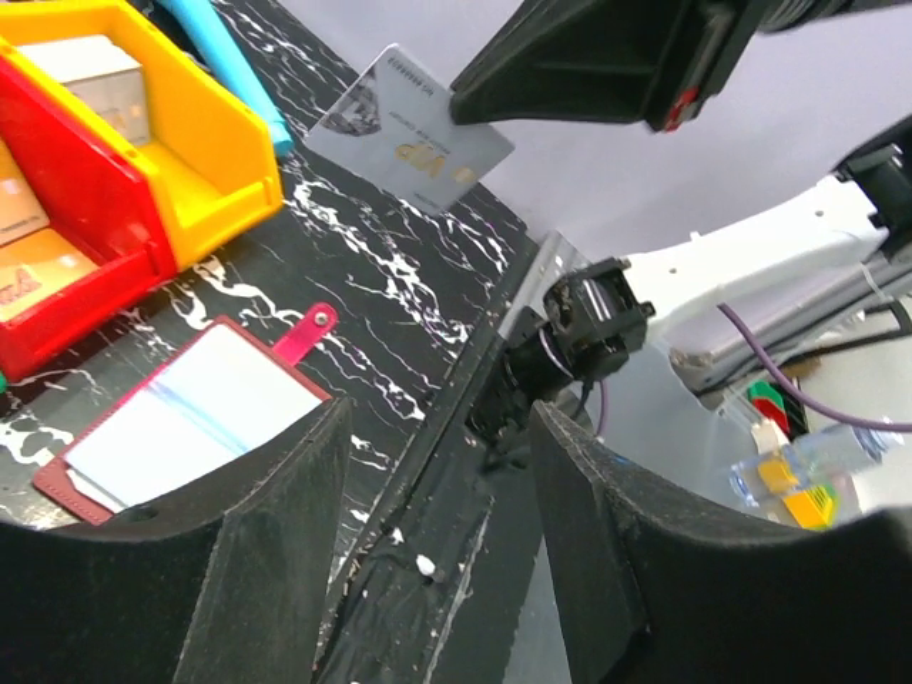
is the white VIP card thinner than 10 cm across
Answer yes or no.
yes
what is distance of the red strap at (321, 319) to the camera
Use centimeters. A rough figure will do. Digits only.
42
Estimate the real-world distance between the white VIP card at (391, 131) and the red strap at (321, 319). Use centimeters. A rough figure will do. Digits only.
22
